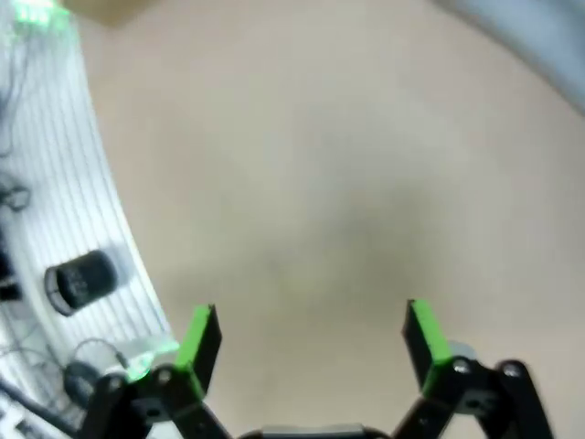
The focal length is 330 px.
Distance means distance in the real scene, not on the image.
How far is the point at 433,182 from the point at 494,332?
144mm

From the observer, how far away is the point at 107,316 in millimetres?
508

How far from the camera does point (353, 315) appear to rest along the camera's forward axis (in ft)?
0.881

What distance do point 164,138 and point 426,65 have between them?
22.6 cm

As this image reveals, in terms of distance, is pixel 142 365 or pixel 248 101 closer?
pixel 248 101

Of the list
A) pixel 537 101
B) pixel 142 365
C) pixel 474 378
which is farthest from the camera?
pixel 142 365

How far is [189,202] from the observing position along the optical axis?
11.02 inches

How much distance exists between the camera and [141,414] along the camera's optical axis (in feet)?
0.291

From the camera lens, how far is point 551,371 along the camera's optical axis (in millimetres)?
238

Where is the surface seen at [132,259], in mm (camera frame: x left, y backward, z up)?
(247, -474, -50)

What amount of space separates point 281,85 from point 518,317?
11.06 inches

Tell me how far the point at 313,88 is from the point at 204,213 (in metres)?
0.137

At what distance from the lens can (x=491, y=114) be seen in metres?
0.217

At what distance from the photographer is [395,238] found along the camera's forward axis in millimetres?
251

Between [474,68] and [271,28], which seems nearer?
[474,68]

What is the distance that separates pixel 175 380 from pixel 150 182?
0.761ft

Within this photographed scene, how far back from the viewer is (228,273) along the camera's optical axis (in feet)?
0.933

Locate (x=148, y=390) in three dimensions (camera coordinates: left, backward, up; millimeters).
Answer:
(44, -88, -50)

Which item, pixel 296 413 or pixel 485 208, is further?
pixel 296 413

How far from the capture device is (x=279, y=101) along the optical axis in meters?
0.250

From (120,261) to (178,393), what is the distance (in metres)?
0.459

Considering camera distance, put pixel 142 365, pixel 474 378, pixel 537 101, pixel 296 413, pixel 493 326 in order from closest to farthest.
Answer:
pixel 474 378 < pixel 537 101 < pixel 493 326 < pixel 296 413 < pixel 142 365

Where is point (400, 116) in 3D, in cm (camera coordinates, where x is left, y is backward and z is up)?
(-8.1, -23.3, 8.3)
